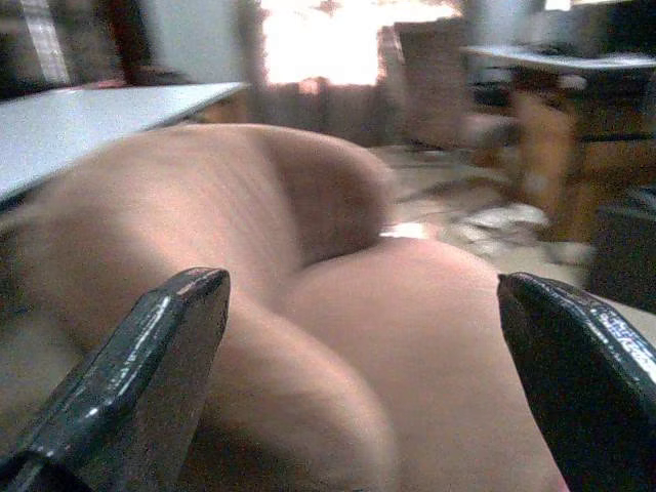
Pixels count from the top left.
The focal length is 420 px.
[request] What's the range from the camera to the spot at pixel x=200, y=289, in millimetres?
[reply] 85 mm.
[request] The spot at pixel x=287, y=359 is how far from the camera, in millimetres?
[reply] 384 mm.
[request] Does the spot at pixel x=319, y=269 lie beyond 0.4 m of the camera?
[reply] Yes.
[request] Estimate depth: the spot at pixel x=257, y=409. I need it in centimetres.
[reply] 36.1 cm.
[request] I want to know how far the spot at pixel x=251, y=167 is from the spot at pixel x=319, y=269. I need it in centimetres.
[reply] 25.3 cm.
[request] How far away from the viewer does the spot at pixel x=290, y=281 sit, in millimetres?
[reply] 834 mm.
